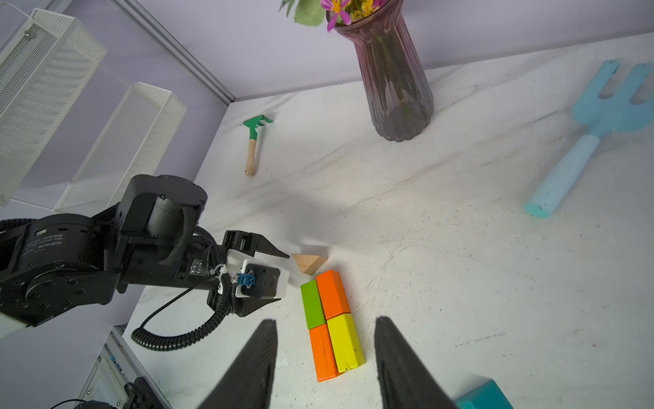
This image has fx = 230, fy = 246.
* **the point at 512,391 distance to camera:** 0.24 metres
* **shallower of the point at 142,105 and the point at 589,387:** the point at 589,387
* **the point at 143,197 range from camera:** 0.22 metres
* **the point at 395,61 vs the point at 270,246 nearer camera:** the point at 395,61
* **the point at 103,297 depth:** 0.23 metres
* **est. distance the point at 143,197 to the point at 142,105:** 0.52 metres
